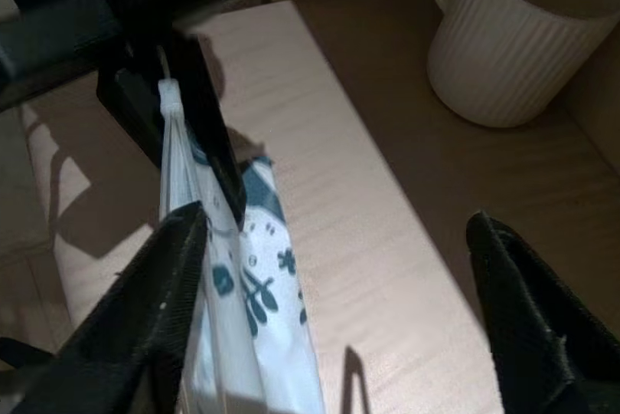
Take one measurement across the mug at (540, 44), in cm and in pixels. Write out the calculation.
True span: about 10.0 cm
Edge pixels: (431, 44), (599, 44)
Apparent span = 599 - 431 = 168 px
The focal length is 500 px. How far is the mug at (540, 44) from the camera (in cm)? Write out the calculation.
Depth = focal length * true span / apparent span = 500 * 10.0 / 168 = 29.8 cm
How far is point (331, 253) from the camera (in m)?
0.29
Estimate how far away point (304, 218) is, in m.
0.30
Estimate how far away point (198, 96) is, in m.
0.19
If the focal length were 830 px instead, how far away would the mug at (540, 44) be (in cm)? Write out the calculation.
Depth = focal length * true span / apparent span = 830 * 10.0 / 168 = 49.4 cm
